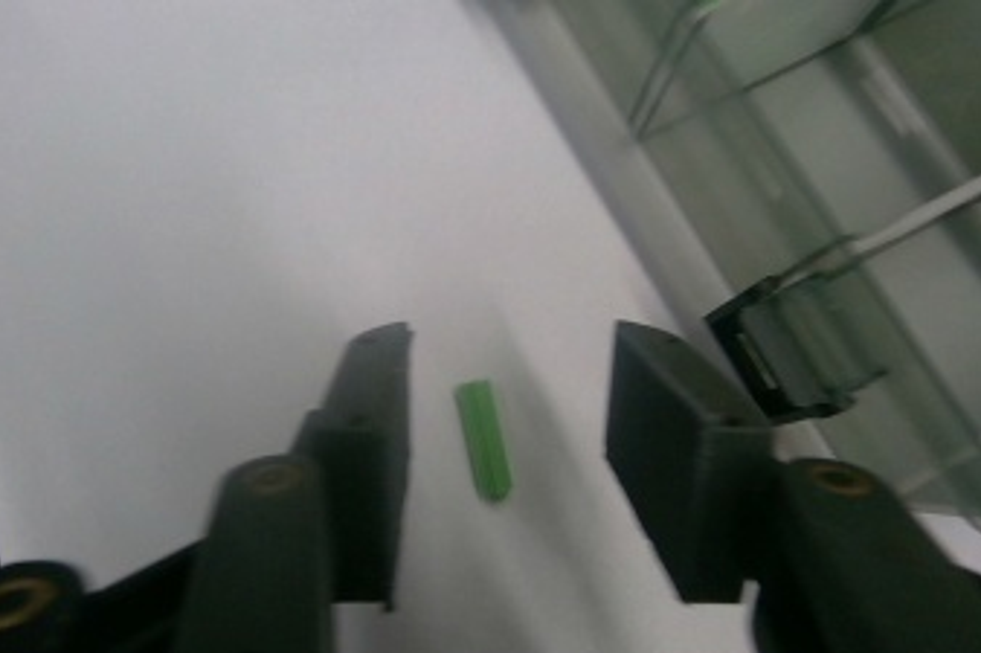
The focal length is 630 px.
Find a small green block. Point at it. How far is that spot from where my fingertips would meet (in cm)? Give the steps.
Where the fingertips would meet: pixel (501, 384), depth ~ 11.2 cm
Small green block: pixel (477, 399), depth ~ 13.6 cm
Forward = object depth - fingertip depth = 13.6 - 11.2 = 2.4 cm
Right of the fingertips ~ -0.3 cm
Down from the fingertips ~ 0.5 cm
Total distance = sqrt(forward**2 + right**2 + down**2) = sqrt(2.4**2 + (-0.3)**2 + 0.5**2) = 2.5 cm
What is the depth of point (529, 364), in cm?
14.0
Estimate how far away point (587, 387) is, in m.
0.14
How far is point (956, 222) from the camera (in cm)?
14.2
